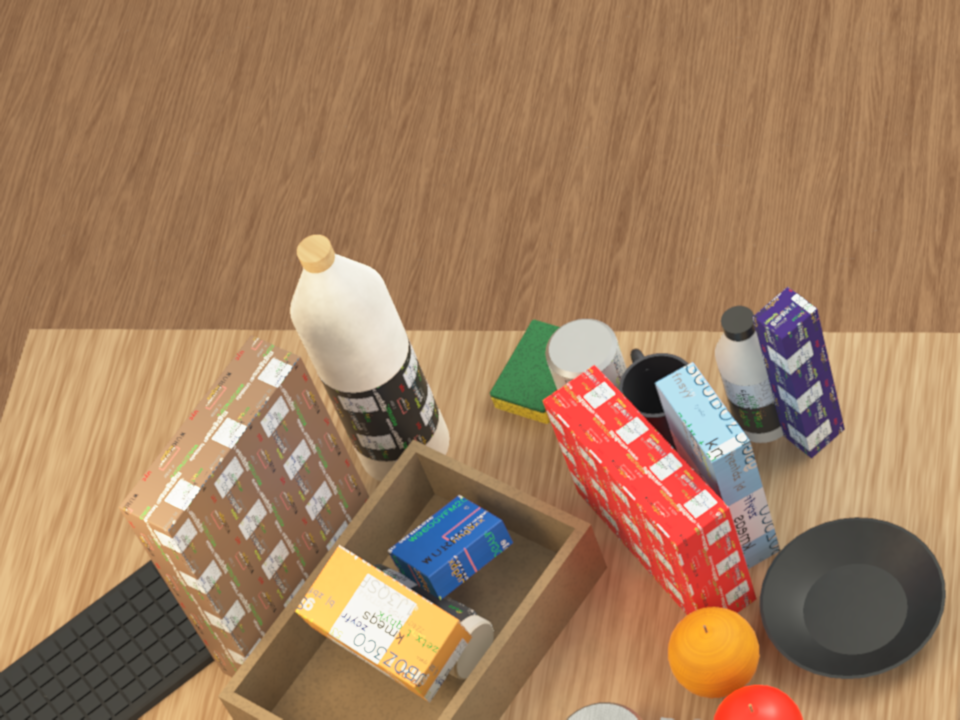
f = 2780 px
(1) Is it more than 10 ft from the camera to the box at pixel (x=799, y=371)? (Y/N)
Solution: N
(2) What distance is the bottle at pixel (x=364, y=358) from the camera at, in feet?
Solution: 8.1 ft
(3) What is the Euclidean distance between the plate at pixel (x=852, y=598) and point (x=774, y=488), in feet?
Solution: 0.5 ft
